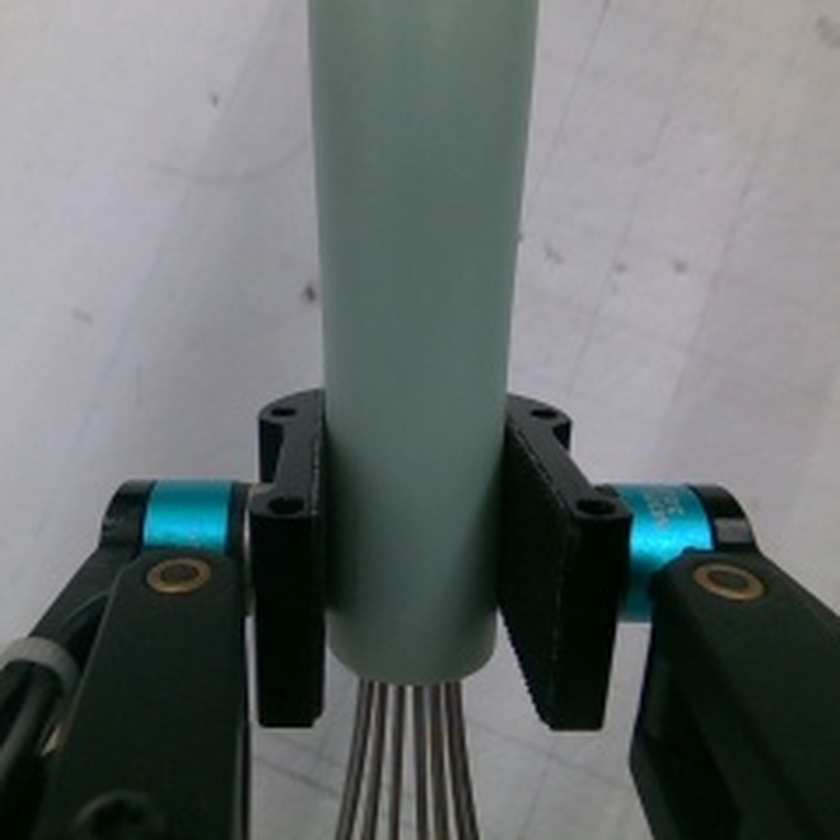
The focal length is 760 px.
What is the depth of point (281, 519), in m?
0.076
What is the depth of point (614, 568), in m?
0.075
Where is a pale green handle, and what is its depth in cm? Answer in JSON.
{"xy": [421, 61], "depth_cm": 7.1}
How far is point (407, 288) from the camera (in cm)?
7.9
